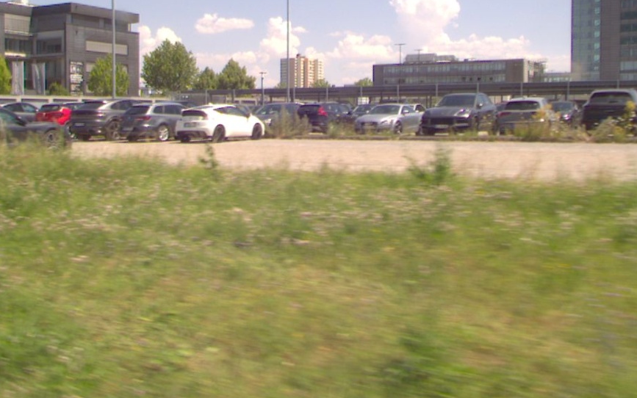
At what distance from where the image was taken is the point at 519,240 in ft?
21.9

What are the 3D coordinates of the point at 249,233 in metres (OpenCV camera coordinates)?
(-0.68, 0.31, 7.04)

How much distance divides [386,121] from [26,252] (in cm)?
2254

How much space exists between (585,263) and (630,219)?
1161 mm

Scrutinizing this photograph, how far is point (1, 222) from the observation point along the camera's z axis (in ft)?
25.7

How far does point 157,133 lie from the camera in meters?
26.6

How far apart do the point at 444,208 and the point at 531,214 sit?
39.9 inches

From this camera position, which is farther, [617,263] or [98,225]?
[98,225]

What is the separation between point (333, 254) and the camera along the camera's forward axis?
261 inches

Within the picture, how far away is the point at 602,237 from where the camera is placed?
6631 millimetres

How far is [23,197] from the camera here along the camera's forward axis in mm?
9174

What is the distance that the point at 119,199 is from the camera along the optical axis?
853cm

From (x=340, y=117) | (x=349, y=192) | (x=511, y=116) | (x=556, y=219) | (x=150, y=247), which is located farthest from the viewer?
(x=340, y=117)

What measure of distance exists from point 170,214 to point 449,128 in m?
19.3

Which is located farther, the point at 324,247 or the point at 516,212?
the point at 516,212

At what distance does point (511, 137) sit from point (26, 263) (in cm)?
2072

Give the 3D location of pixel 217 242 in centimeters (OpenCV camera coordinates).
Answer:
(-100, 41, 716)

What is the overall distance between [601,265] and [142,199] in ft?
17.5

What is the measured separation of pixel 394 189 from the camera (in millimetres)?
8908

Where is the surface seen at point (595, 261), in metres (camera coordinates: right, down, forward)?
(2.29, 0.48, 6.18)

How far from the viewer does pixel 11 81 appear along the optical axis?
7180 cm

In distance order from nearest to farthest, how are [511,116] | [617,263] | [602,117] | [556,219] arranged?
[617,263]
[556,219]
[602,117]
[511,116]

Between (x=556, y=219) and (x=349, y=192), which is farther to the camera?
(x=349, y=192)
